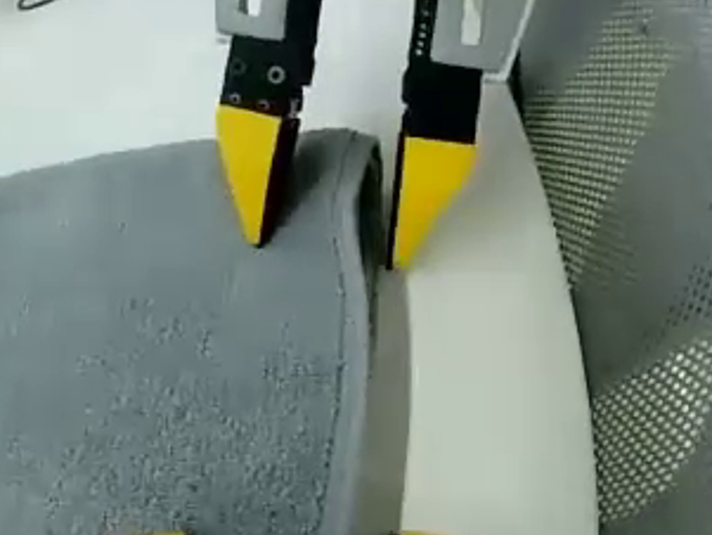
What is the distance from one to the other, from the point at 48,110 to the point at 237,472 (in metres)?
0.267

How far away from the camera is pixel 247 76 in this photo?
147mm

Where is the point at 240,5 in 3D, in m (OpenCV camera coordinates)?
(-0.034, -0.082, 0.138)

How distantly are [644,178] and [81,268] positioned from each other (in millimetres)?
198

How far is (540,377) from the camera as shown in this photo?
14.5 centimetres

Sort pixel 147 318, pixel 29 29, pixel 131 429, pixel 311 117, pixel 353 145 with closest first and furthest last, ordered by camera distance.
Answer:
pixel 131 429 < pixel 147 318 < pixel 353 145 < pixel 311 117 < pixel 29 29

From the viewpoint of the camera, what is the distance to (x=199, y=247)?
16.7cm

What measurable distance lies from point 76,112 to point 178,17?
0.381ft

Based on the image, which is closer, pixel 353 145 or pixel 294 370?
pixel 294 370

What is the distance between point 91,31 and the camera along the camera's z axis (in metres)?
0.333

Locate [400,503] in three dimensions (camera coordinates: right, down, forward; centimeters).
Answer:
(1.3, 6.4, 12.6)

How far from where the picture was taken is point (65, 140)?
0.240m

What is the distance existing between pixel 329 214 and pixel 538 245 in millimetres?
76

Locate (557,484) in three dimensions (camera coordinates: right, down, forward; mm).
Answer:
(59, 60, 126)

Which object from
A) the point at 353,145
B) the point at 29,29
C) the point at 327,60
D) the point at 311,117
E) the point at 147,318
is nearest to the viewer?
the point at 147,318

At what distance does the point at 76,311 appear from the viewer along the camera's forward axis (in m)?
0.153

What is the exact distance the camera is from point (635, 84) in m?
0.153

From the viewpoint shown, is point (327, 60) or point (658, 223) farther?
point (327, 60)

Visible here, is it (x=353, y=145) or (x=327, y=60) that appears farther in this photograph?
(x=327, y=60)

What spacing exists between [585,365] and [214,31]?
0.288 metres

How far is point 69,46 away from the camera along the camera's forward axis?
0.323 m

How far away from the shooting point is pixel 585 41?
0.595 ft

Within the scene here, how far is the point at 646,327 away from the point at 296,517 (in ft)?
0.369
